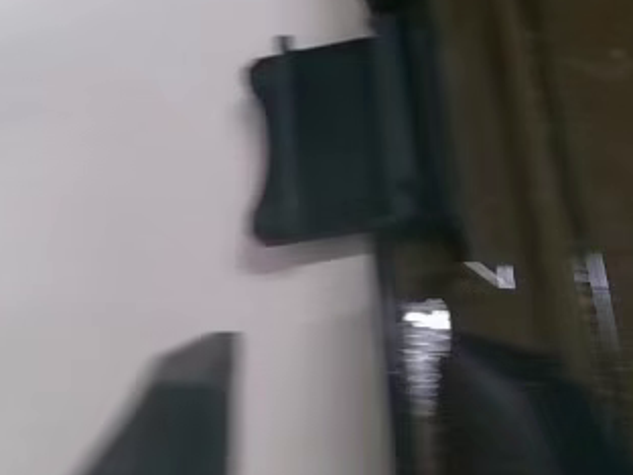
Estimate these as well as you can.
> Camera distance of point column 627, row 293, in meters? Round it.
About 0.10 meters.
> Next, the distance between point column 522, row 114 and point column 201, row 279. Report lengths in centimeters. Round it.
About 5 centimeters, straight-line.
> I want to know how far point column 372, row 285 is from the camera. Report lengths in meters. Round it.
It's about 0.10 meters away.
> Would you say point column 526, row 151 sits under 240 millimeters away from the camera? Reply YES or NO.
YES.
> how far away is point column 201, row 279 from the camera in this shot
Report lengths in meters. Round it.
I'd say 0.12 meters.
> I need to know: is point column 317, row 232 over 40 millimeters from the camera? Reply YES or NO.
YES.
